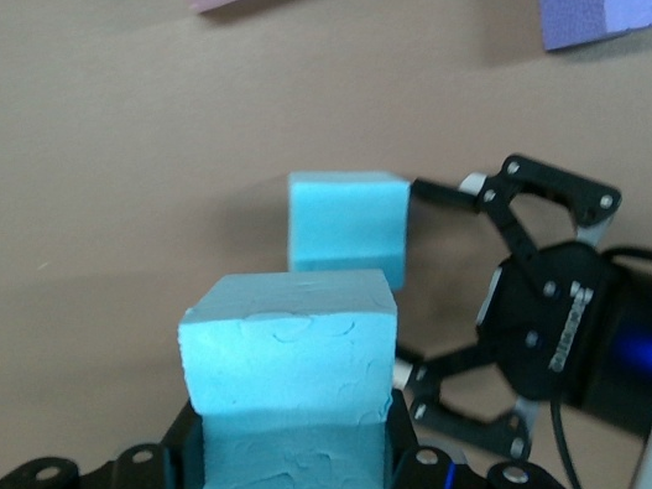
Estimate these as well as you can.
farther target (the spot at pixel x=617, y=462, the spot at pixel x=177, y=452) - the spot at pixel x=617, y=462
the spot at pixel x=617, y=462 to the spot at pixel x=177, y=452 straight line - 15.3 in
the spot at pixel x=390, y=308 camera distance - 5.3 in
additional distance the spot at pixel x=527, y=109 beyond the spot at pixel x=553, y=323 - 3.1 in
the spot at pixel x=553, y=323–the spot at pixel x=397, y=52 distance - 7.0 in
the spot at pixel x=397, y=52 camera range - 11.4 in
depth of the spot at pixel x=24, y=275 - 11.8 in
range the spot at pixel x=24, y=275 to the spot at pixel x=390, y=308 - 10.4 in
